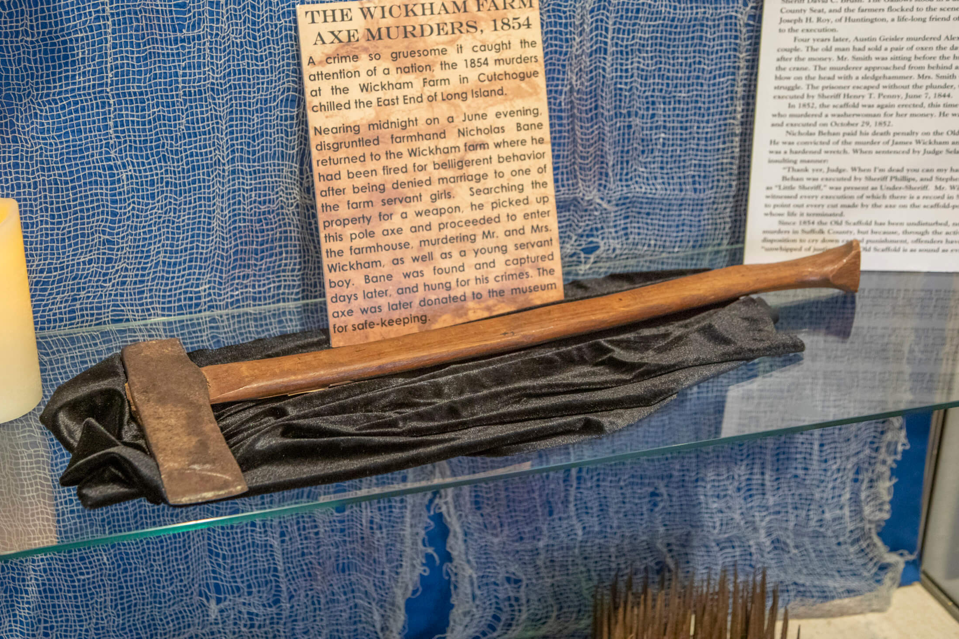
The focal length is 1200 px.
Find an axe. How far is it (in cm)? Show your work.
Position in the image: (291, 375)
Endpoints: (139, 419), (857, 251)
Span in the image = √((857 − 139)² + (419 − 251)²) = 737 px
True span ≈ 63.0 cm
Distance = focal length × true span / span in the image = 1200 × 63.0 / 737 = 102.6 cm
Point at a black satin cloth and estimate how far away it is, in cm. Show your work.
Position in the image: (422, 401)
Endpoints: (75, 457), (803, 345)
Span in the image = √((803 − 75)² + (457 − 345)²) = 737 px
True span ≈ 60.8 cm
Distance = focal length × true span / span in the image = 1200 × 60.8 / 737 = 99.0 cm
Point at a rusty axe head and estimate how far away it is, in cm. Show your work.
Position in the image: (180, 423)
Endpoints: (144, 341), (213, 498)
Span in the image = √((213 − 144)² + (498 − 341)²) = 171 px
True span ≈ 13.3 cm
Distance = focal length × true span / span in the image = 1200 × 13.3 / 171 = 93.3 cm
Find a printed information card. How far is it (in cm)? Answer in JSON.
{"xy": [429, 161], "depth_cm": 107.4}
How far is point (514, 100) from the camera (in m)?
1.10
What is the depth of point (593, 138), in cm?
119.0
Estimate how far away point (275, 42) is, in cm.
108.6
